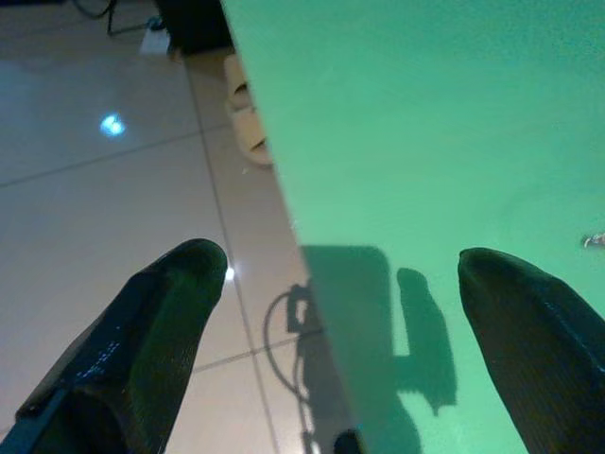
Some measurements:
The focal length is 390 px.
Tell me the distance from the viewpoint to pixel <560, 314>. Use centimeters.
6.4 cm

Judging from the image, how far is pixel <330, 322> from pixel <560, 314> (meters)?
0.112 m

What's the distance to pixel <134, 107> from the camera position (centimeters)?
93.9 cm

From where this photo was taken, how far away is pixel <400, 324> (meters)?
0.169 m

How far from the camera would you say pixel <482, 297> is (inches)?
3.4 in

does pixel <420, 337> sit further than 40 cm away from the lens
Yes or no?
no

